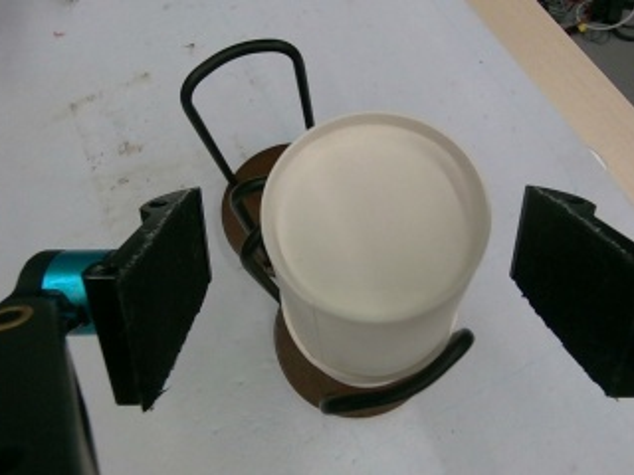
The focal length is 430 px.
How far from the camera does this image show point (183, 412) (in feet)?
0.94

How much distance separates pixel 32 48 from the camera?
41.6cm

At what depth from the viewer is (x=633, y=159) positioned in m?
0.34

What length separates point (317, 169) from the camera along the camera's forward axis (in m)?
0.12

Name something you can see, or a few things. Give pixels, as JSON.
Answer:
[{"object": "cups", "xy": [373, 228]}]

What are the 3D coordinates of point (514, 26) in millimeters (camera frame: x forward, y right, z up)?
(387, 180, 193)

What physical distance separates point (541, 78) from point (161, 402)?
1.305 ft

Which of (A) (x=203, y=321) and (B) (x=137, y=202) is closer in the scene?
(A) (x=203, y=321)

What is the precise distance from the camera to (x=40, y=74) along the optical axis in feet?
1.32

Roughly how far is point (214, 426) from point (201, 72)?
217 mm

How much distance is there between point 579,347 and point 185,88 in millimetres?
210

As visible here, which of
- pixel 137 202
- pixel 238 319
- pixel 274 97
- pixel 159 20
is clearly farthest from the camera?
pixel 159 20

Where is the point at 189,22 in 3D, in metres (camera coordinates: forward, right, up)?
(0.410, -0.121, 0.204)

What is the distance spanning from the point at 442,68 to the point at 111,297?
0.36m

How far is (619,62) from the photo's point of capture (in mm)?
1120

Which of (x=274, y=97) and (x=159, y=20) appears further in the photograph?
(x=159, y=20)

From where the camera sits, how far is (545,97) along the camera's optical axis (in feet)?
1.14

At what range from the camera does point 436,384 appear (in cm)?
27.8
